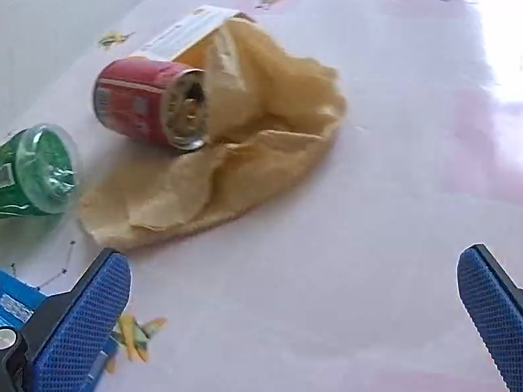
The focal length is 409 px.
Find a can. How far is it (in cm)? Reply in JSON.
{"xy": [153, 103], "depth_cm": 26.5}
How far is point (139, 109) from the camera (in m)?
0.272
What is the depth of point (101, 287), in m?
0.086
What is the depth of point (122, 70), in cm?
29.4
